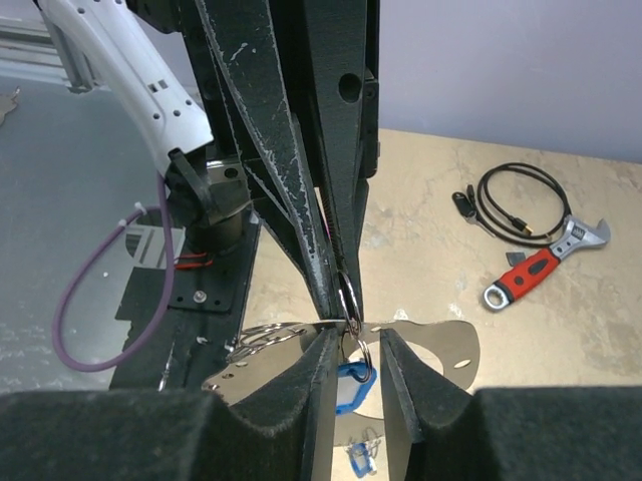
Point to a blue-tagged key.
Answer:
[352, 385]

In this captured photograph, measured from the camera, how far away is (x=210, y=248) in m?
0.52

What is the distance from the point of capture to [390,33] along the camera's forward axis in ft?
2.03

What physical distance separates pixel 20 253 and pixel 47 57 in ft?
1.27

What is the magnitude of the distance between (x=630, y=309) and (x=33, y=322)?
70.6cm

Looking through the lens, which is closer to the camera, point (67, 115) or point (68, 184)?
point (68, 184)

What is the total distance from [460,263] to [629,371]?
0.24 meters

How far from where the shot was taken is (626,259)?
1.918ft

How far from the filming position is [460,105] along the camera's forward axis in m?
0.70

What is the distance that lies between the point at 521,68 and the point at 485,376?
0.47 m

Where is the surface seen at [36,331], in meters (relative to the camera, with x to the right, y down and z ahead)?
(-0.286, 0.092, 0.468)

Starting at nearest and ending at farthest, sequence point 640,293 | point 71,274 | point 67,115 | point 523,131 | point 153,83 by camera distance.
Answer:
point 153,83
point 71,274
point 640,293
point 67,115
point 523,131

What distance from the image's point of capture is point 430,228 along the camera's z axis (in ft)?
1.94

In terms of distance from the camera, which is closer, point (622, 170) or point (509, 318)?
point (509, 318)

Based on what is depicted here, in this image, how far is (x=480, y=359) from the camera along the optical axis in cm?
48.1

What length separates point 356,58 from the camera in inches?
5.58

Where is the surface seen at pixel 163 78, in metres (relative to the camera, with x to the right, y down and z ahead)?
(-0.148, -0.153, 0.430)

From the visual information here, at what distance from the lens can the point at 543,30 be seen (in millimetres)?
592
